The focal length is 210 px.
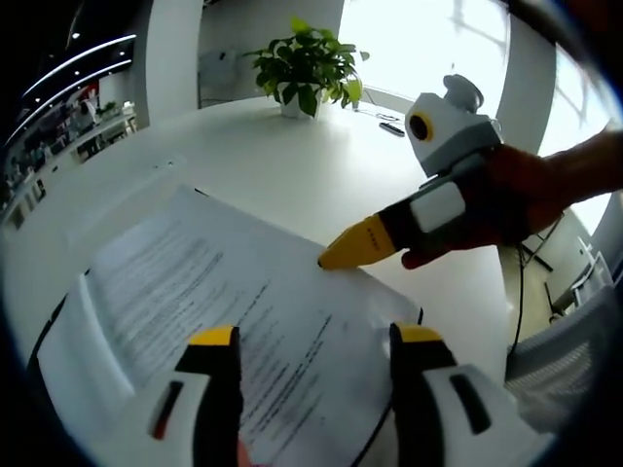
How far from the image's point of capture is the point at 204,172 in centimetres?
29.4

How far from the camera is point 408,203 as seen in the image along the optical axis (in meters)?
0.109

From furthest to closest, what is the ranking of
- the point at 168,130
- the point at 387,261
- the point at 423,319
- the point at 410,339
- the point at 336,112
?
the point at 336,112
the point at 168,130
the point at 387,261
the point at 423,319
the point at 410,339

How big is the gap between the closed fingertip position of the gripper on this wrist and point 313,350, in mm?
21

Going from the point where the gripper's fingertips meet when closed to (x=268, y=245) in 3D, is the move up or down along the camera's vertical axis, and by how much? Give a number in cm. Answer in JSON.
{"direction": "up", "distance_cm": 4.7}

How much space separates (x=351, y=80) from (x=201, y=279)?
27.96 inches

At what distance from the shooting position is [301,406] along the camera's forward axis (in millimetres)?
93

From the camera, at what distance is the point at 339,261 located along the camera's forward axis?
5.12 inches

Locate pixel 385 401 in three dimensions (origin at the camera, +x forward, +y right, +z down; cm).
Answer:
(9.6, 4.8, 11.2)

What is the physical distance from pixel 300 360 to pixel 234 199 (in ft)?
0.670

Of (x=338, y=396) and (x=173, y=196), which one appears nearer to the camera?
(x=338, y=396)

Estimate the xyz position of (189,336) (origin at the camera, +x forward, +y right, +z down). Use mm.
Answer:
(114, -89, 74)

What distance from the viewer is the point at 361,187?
1.000 feet

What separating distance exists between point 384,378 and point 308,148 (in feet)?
1.331

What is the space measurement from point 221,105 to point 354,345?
1118 mm

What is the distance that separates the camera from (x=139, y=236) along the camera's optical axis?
169 mm

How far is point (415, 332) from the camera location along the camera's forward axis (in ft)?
0.297

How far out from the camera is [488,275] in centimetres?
19.9

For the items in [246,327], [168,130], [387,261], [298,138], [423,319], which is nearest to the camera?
[246,327]

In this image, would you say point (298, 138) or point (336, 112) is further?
point (336, 112)

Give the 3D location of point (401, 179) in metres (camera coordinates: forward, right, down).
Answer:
(0.351, 0.163, -0.101)

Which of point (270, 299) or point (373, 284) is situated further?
point (373, 284)

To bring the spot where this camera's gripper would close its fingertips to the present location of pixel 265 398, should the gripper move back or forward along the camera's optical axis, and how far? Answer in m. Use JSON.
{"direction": "back", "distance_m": 0.022}

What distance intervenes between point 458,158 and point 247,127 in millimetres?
524

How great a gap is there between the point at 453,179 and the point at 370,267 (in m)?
0.118

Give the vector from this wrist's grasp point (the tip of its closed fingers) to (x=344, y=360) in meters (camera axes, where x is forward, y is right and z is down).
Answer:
(0.002, 0.017, 0.026)

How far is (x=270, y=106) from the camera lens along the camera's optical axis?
78.0 cm
